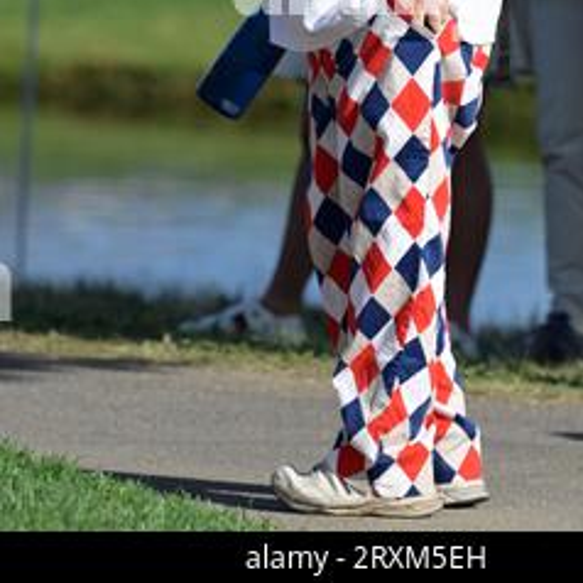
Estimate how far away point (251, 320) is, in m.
17.859
